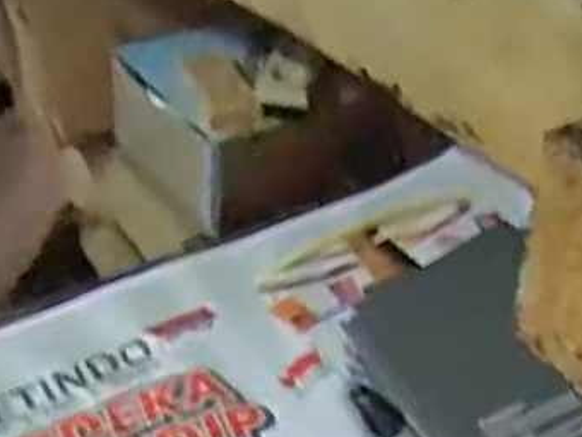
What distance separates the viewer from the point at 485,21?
711 mm

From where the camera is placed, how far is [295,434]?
80.0 centimetres

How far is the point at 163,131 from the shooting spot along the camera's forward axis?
1286 millimetres

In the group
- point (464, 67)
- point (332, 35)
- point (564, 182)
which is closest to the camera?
point (564, 182)

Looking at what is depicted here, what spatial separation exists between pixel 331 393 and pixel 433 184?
28.6cm

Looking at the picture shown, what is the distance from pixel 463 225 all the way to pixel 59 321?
0.350m

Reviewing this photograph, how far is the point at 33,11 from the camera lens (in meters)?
1.444

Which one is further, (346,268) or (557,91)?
(346,268)

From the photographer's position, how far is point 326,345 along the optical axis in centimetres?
86.5

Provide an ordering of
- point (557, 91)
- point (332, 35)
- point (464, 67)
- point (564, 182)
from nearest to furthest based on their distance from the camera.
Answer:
point (564, 182)
point (557, 91)
point (464, 67)
point (332, 35)

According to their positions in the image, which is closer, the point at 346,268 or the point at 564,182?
the point at 564,182

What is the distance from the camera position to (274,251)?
102.9cm

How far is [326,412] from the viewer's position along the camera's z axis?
814mm

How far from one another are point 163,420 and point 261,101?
0.514 m

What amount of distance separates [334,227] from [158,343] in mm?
240

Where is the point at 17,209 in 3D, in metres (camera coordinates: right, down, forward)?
(-0.406, -0.014, 1.731)

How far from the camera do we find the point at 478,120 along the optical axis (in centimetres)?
75.5

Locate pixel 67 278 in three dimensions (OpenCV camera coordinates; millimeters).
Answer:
(-293, 78, 1526)

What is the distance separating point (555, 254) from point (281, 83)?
738 millimetres

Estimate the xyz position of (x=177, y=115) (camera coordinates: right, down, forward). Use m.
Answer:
(-0.125, -0.114, 1.259)

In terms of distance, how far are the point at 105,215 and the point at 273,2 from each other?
663mm

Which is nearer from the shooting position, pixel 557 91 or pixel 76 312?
pixel 557 91

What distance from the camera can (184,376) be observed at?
838 mm
